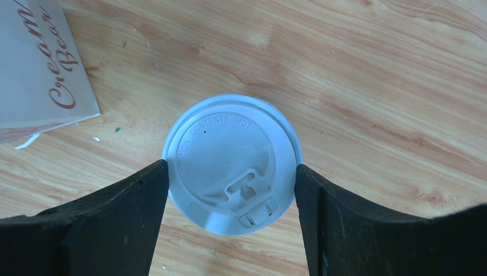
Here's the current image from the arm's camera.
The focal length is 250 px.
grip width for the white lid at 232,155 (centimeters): 7.9
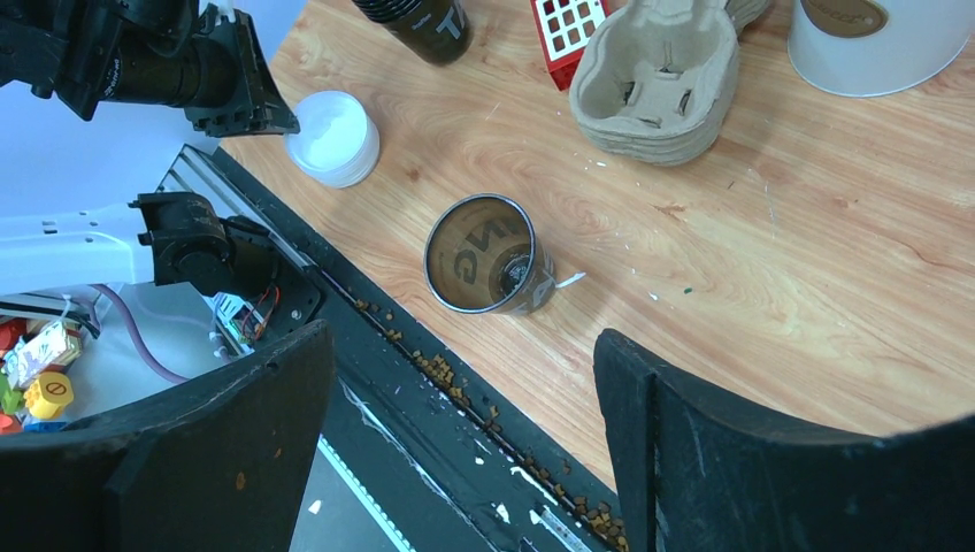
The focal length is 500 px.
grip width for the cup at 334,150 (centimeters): 10.0
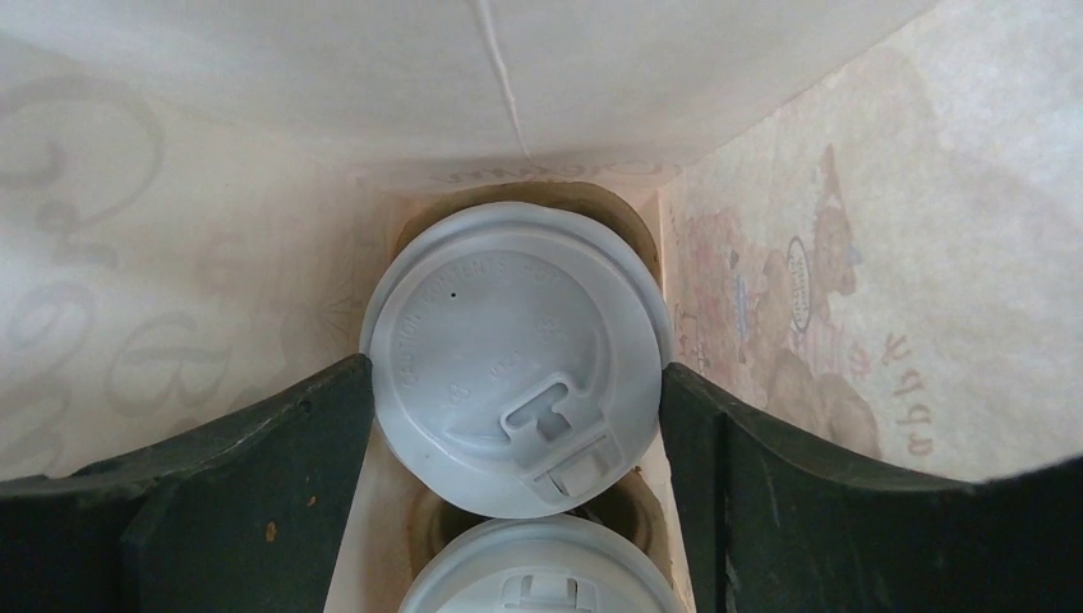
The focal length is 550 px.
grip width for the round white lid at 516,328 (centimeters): 7.5
